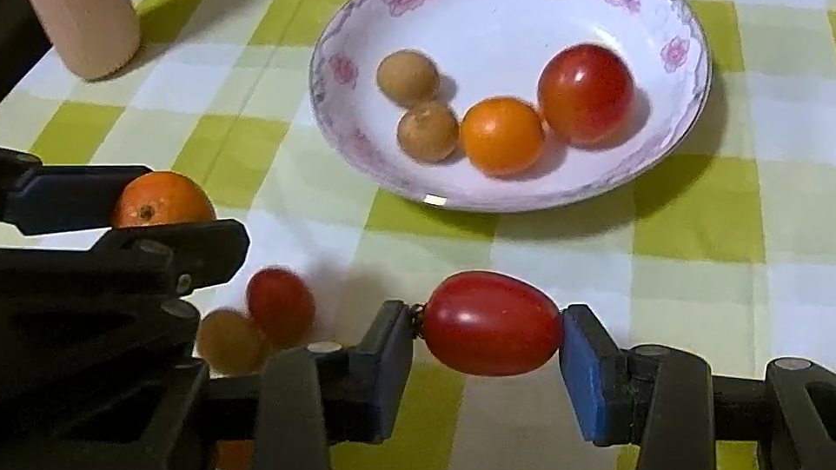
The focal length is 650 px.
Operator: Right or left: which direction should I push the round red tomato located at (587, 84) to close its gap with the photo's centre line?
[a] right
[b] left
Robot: b
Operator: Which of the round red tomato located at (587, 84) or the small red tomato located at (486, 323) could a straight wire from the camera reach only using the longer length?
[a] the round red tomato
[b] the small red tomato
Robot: a
